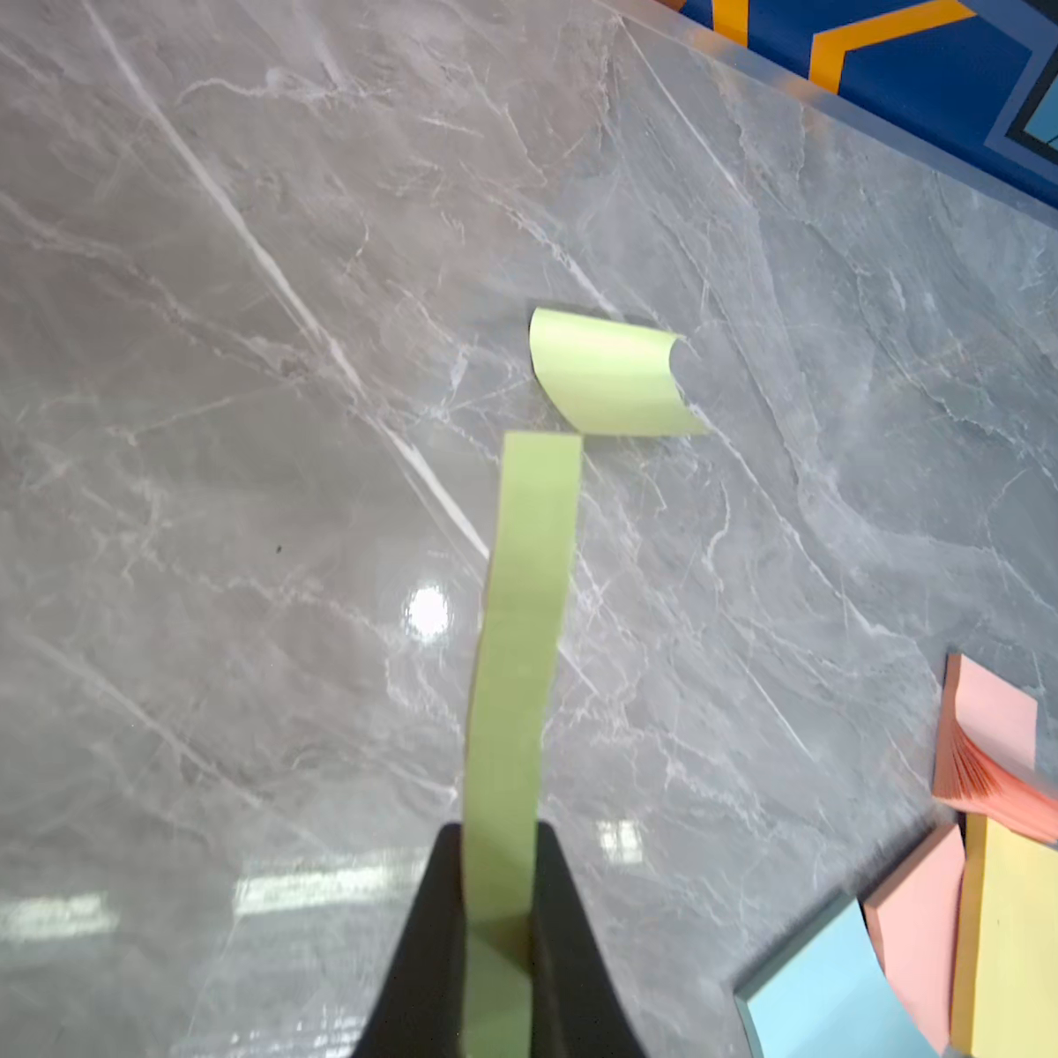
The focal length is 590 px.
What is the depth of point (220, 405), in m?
0.20
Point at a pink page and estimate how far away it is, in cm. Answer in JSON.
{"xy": [914, 905], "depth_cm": 29.0}
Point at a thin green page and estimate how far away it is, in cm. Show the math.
Position in the image: (602, 365)
Endpoints: (606, 433), (627, 324)
Span in the image = sqrt((627 - 606)^2 + (433 - 324)^2) = 111 px
True span: about 4.8 cm
Depth = focal length * true span / span in the image = 590 * 4.8 / 111 = 25.5 cm
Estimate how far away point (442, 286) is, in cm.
24.4
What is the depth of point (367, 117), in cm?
24.2
